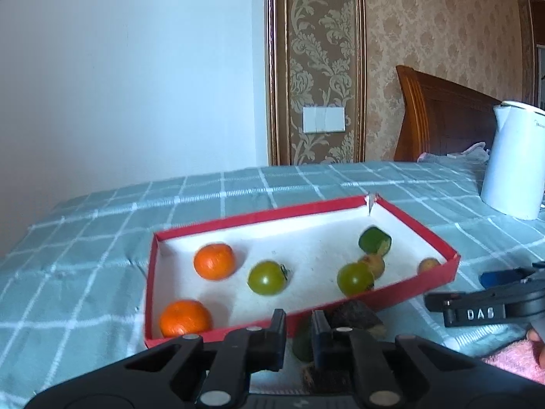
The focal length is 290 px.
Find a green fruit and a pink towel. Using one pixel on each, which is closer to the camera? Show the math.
Green fruit: at (268, 275), depth ≈ 26.5 cm
Pink towel: at (518, 358), depth ≈ 17.5 cm
Comparison: 17.5 < 26.5
Answer: pink towel
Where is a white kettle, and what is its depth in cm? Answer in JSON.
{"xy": [516, 182], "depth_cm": 44.6}
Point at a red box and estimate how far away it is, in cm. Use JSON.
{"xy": [313, 239], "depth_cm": 37.8}
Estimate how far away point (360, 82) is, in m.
0.946
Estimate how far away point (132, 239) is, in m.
0.382
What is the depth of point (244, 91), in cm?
84.5
